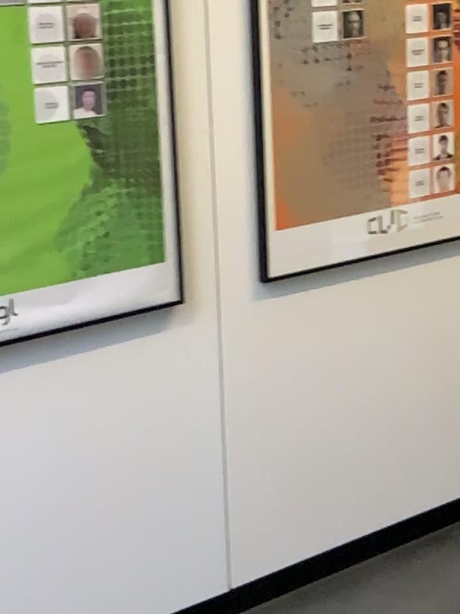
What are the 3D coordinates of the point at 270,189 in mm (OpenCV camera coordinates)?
(98, -285, 2967)

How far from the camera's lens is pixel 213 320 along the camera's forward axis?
2992mm

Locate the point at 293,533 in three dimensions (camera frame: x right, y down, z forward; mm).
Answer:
(169, 579, 3292)

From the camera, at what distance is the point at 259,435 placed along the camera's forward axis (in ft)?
10.4

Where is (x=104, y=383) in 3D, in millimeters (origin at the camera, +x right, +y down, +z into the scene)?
(-282, 170, 2870)

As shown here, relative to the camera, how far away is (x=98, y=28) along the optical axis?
261 cm

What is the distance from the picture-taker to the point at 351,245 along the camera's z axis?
315cm

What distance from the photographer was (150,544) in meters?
3.06

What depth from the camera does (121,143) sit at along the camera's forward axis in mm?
2709

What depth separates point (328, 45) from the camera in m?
2.95

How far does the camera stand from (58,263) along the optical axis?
2706 millimetres

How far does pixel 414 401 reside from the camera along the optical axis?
11.2ft
